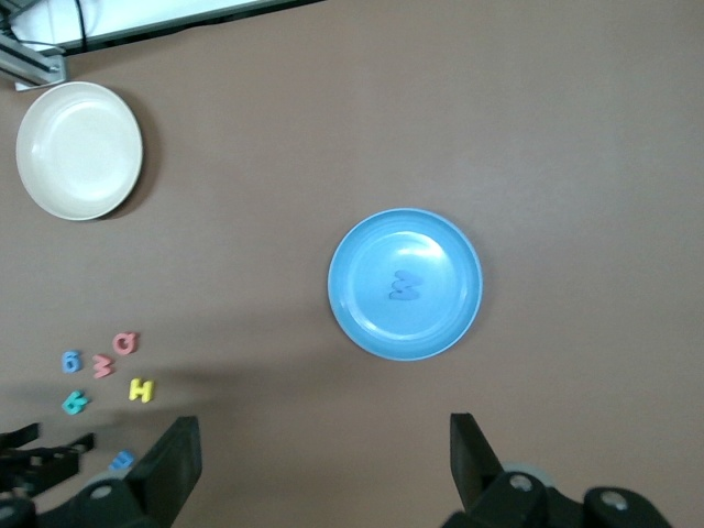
1. The cream plate at (79, 151) or point (583, 400): which one is nearer the camera?
Point (583, 400)
2. Looking at this photo, what's the depth of point (523, 349)?
55.5 cm
3. What's the z-distance of the blue plate at (440, 319) from the camera?
56.0 cm
4. Can you tell how far point (221, 54) is from the camera?
59.6 cm
5. How far apart, point to point, are point (221, 54) and the cream plate at (79, 151)?
25.8 cm
